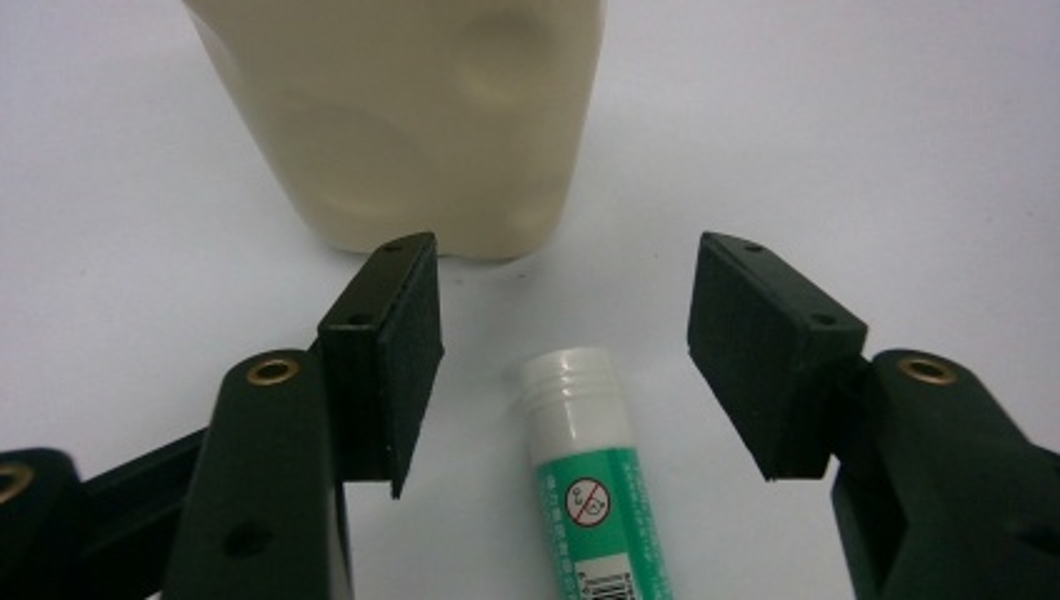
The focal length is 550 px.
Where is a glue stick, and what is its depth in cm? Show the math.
Position in the image: (583, 453)
Edge pixels: (538, 493), (638, 469)
Size in the image = √((638 - 538)² + (493 - 469)²) = 103 px
Actual size ≈ 2.3 cm
Distance = focal length · actual size / size in the image = 550 · 2.3 / 103 = 12.3 cm
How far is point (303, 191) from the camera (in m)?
0.142
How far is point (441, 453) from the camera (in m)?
0.147
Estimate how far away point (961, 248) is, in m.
0.184
